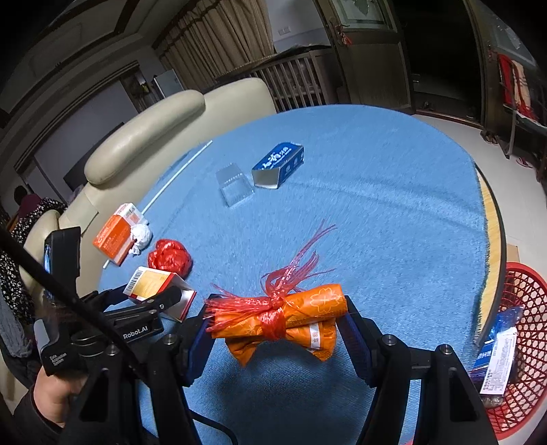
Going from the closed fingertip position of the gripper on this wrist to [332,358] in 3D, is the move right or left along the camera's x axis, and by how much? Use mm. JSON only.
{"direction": "right", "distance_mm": 45}

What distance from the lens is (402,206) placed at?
0.741 ft

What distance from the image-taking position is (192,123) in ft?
2.190

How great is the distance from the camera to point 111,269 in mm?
370

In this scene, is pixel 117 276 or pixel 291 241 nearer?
pixel 291 241

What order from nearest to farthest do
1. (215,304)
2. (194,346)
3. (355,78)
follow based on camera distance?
(194,346) → (215,304) → (355,78)

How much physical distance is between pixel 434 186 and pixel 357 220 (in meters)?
0.133

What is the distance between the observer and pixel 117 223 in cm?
34.9

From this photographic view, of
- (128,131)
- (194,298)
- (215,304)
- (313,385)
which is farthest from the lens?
(128,131)

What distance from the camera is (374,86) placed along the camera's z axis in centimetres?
138.9

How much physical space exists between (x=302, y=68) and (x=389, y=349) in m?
2.225

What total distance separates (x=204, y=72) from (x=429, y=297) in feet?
14.195

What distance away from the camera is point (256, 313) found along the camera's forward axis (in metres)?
0.097

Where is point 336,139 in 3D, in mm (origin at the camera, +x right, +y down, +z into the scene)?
(125, -214, 394)

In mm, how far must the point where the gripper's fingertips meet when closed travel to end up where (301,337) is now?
35

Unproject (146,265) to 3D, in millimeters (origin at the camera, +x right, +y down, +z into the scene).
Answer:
(-238, 44, 329)

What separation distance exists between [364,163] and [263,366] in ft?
1.040

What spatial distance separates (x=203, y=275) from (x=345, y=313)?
215mm

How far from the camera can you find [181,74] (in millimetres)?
2965

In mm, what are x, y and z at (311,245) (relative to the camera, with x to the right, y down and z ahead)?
(39, 6, 237)

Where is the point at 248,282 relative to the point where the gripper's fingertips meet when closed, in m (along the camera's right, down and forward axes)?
(-0.034, 0.010, 0.105)

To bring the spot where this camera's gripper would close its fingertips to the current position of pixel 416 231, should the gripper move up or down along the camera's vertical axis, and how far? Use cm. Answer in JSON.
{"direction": "up", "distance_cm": 4.7}

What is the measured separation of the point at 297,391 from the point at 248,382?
0.152ft

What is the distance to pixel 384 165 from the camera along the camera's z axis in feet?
0.944

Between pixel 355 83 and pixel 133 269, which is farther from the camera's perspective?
pixel 355 83

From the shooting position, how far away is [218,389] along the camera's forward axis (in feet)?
0.521

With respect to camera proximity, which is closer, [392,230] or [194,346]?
[194,346]
